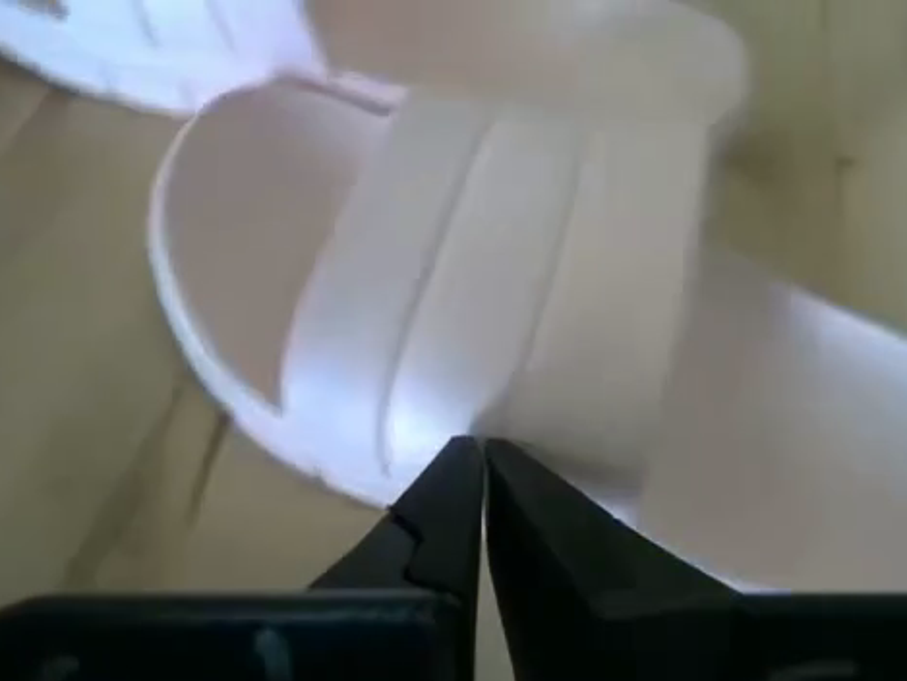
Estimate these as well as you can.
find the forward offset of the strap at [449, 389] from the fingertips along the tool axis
Approx. 0.9cm.

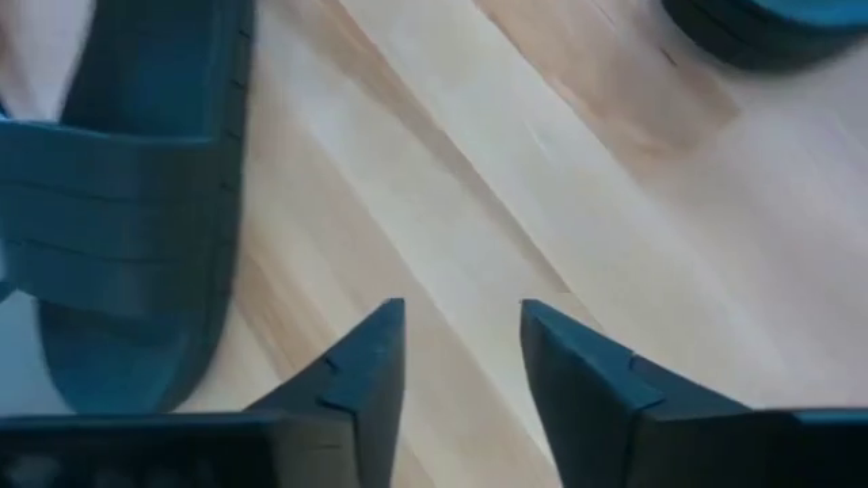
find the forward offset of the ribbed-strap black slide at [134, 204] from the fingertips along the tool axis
Approx. 5.2cm.

